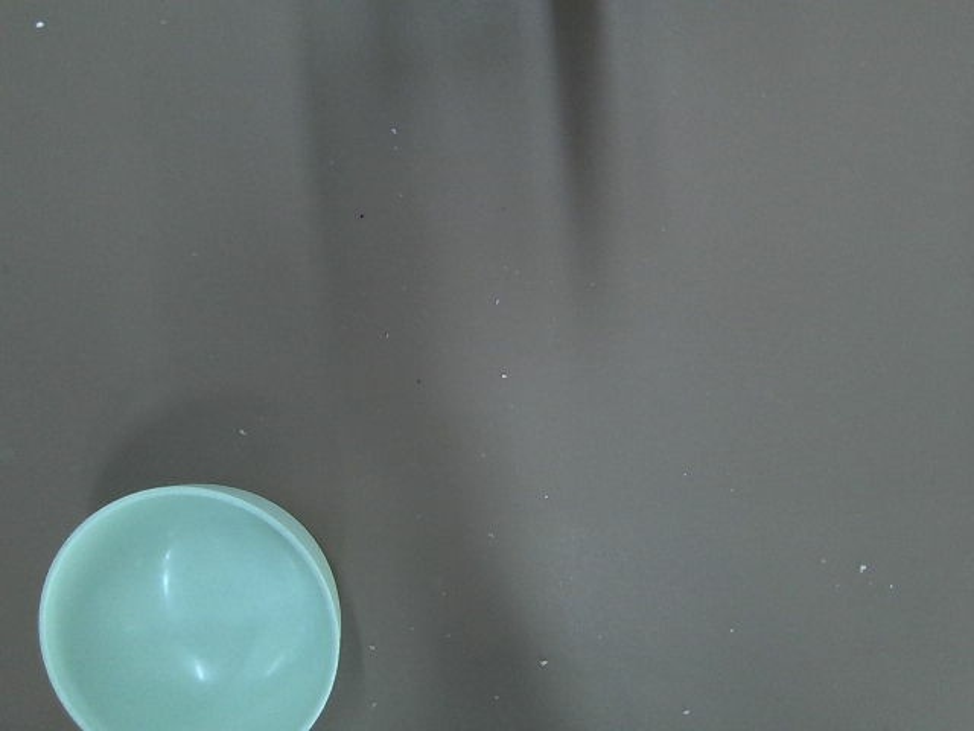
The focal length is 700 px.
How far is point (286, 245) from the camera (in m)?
0.346
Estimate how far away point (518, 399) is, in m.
0.349
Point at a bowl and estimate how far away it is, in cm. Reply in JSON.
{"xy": [190, 616], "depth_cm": 35.8}
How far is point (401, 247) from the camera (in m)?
0.345
